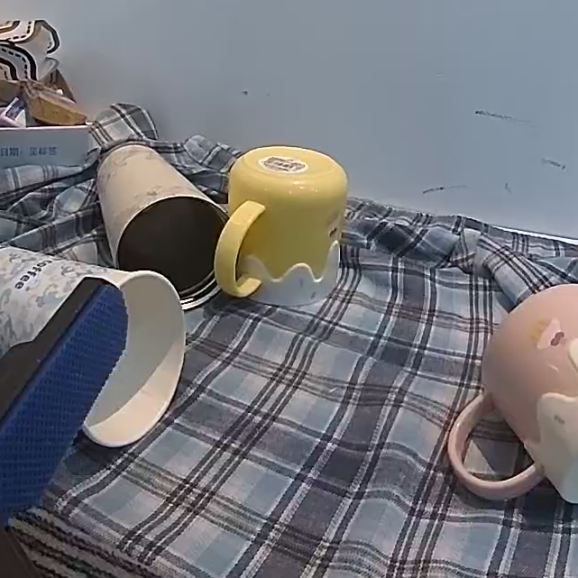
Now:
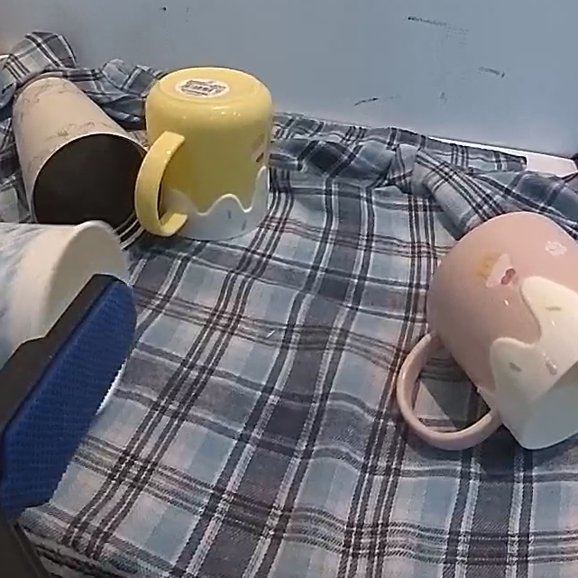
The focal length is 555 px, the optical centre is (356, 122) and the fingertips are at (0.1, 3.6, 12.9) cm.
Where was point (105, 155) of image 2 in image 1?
[187, 219]
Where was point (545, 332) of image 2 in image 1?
out of view
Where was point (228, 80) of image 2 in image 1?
[307, 159]
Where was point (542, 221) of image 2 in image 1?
out of view
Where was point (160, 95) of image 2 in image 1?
[243, 167]
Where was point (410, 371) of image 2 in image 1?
[462, 429]
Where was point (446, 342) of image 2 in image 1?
[497, 402]
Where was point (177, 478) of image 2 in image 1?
[233, 507]
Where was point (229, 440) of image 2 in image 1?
[286, 478]
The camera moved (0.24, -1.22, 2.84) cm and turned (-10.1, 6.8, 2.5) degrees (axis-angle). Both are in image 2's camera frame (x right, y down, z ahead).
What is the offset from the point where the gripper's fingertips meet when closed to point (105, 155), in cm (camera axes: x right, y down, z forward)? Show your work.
Match in image 1: (187, 219)
Lens distortion: too large to triangulate
Depth by eye ≈ 30.8 cm
Right of the camera ≈ -15.1 cm
Down from the camera ≈ 2.0 cm
From the fingertips = (right, down, depth) - fingertips = (-15.1, 2.0, 30.8) - (0.1, 3.6, 12.9) = (-15.2, -1.6, 17.9) cm
Between the fingers? no
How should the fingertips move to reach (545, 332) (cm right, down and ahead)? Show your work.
Match in image 1: out of view, so can't triangulate
Depth by eye ≈ 19.4 cm
Right of the camera ≈ 7.3 cm
Down from the camera ≈ 8.1 cm
From the fingertips = (right, down, depth) - fingertips = (7.3, 8.1, 19.4) - (0.1, 3.6, 12.9) = (7.2, 4.5, 6.5) cm
Between the fingers? no
